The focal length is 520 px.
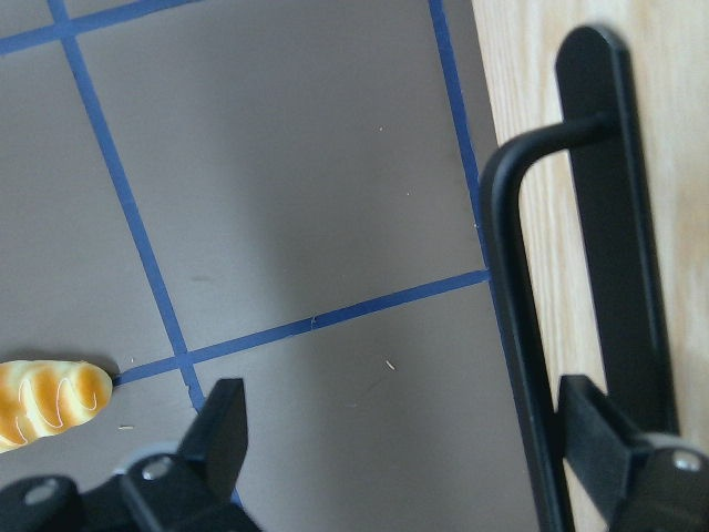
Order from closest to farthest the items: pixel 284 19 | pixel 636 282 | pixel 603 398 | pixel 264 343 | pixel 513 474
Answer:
pixel 603 398 → pixel 636 282 → pixel 284 19 → pixel 264 343 → pixel 513 474

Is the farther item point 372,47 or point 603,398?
point 372,47

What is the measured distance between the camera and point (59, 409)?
1.171ft

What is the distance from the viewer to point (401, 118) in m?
0.367

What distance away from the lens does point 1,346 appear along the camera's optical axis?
37.4 cm

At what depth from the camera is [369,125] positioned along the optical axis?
1.200 feet

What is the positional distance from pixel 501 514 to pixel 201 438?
0.398 meters

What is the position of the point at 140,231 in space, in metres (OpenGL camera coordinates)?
(-0.158, 0.024, -0.367)

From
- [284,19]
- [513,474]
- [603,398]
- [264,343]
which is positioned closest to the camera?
[603,398]

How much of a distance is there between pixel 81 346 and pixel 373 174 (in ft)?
0.814

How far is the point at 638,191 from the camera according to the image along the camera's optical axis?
146mm

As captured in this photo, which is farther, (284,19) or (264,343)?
(264,343)

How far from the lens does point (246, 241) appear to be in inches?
14.75

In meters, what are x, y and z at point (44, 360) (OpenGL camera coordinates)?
(-0.228, -0.069, -0.369)

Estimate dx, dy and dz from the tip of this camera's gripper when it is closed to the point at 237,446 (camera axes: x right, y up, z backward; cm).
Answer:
(-4.4, -0.8, 2.5)

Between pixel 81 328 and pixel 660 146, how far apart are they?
380mm

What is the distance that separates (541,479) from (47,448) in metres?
0.391

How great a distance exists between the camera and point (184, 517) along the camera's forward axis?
82 millimetres

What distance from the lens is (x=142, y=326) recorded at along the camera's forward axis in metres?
0.380

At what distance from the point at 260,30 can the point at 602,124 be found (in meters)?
0.270

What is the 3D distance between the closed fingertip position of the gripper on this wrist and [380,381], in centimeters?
25.1

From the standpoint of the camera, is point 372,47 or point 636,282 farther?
point 372,47

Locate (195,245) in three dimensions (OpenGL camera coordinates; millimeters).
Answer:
(-121, 14, -372)

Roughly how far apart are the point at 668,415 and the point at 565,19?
0.425ft

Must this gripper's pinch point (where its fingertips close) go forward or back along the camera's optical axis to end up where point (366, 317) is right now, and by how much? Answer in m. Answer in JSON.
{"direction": "forward", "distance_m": 0.234}

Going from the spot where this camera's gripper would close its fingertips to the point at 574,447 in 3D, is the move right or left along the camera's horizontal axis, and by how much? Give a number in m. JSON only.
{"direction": "right", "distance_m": 0.043}

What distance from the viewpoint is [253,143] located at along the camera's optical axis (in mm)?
362
